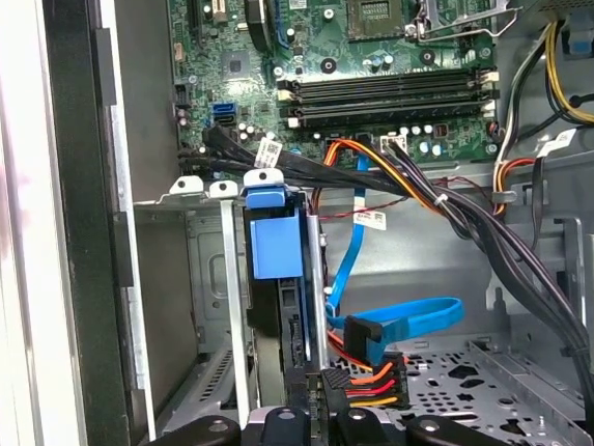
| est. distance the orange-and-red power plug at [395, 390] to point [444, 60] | 24.7 cm |
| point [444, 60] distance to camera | 31.6 cm |
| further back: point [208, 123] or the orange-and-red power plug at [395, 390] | point [208, 123] |
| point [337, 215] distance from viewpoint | 33.3 cm |
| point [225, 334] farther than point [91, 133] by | 17.2 cm |
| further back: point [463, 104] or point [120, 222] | point [463, 104] |
